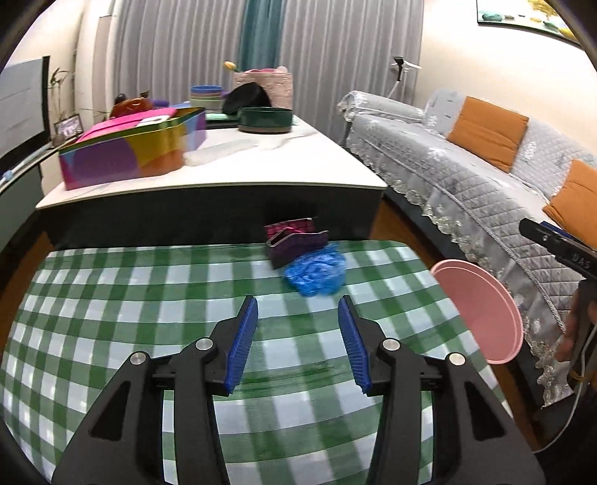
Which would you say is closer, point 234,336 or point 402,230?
point 234,336

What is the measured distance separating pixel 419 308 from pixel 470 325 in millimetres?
323

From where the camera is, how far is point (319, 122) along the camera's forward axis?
6.426 ft

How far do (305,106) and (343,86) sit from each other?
1.382ft

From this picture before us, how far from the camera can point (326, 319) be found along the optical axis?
0.803 ft

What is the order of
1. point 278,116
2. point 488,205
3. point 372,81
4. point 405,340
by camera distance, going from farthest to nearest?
point 372,81, point 488,205, point 278,116, point 405,340

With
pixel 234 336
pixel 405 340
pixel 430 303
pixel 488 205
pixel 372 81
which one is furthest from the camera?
pixel 372 81

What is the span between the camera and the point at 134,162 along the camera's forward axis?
245 mm

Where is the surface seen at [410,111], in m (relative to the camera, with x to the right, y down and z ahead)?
(0.909, -1.076, 1.487)

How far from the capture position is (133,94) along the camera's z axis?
1329mm

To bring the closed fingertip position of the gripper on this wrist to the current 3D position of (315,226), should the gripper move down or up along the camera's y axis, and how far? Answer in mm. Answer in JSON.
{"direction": "up", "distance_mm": 59}

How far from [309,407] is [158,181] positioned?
1.023 feet

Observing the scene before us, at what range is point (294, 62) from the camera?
5.096ft

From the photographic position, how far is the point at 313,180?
0.954ft

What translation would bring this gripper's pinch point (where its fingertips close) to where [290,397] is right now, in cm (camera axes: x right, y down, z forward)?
(-0.7, 10.2, 4.0)

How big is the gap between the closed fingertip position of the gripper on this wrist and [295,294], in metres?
0.142

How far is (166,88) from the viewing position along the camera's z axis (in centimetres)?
142.5

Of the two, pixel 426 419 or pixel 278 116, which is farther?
pixel 278 116

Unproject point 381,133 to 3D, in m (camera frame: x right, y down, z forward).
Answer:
(0.467, -0.620, 1.131)

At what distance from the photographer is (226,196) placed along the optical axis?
0.272 meters

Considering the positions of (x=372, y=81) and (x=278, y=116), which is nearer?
(x=278, y=116)

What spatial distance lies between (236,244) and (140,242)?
151 mm

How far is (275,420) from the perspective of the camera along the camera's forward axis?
15.2 centimetres

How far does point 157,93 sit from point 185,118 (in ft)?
6.327

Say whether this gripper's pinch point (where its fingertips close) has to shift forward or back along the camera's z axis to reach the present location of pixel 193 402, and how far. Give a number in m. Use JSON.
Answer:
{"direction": "back", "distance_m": 0.082}

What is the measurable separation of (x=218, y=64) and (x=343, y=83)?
3.730 feet

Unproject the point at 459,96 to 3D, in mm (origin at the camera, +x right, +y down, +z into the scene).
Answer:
(1208, -1106, 1134)
